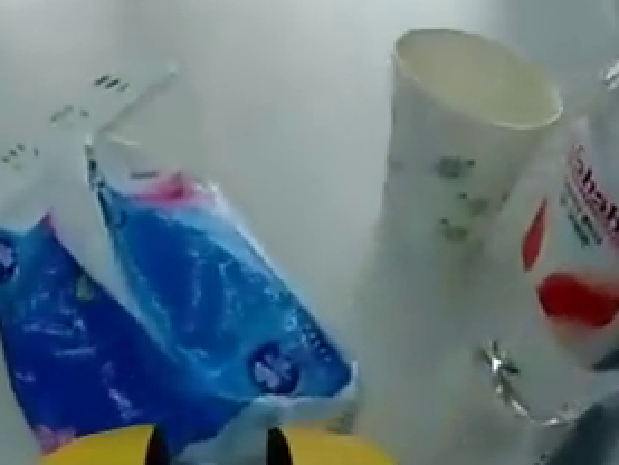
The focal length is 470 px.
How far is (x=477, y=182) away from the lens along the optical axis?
169mm

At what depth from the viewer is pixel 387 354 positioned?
185 mm

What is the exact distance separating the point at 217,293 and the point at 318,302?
5.5cm

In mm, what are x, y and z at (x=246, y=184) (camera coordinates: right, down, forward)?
(-32, -25, 241)

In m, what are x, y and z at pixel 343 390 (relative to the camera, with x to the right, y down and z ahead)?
(0.012, 0.054, 0.156)

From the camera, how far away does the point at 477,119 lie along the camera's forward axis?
0.147 meters

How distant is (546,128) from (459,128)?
0.037 metres

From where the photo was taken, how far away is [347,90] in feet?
0.988

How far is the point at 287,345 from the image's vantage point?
0.152m

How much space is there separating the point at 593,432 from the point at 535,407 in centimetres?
3.1

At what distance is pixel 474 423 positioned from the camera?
0.166m

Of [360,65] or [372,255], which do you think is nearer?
[372,255]

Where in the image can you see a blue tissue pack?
(162,309)

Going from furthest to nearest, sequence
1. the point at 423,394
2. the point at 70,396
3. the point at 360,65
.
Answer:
the point at 360,65, the point at 423,394, the point at 70,396

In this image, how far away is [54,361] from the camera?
5.74 inches

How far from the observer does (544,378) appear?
147 mm

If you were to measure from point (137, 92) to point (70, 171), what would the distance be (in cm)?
8.1

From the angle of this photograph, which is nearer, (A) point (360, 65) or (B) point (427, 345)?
(B) point (427, 345)
